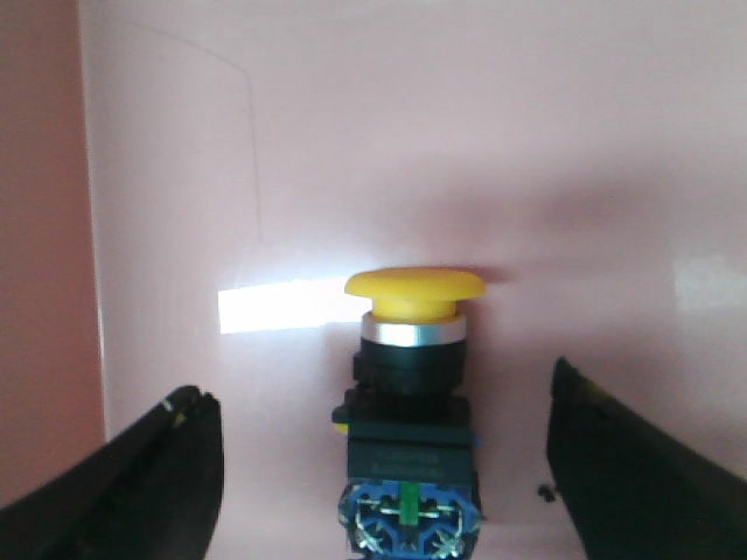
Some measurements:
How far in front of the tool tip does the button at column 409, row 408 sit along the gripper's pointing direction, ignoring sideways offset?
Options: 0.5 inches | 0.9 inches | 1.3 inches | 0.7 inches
1.3 inches
